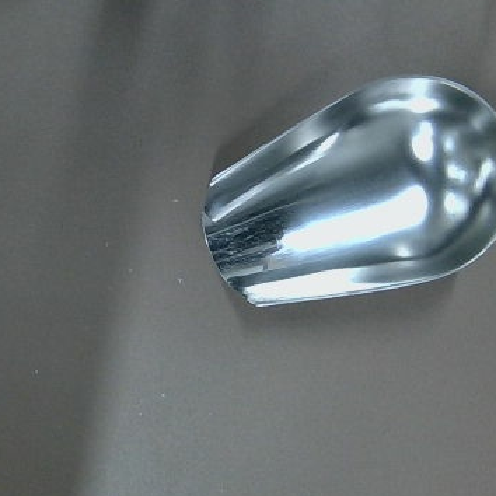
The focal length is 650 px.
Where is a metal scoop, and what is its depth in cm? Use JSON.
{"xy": [383, 192], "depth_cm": 31.6}
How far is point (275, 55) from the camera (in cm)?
33.7
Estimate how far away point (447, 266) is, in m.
0.304
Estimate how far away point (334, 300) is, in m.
0.342
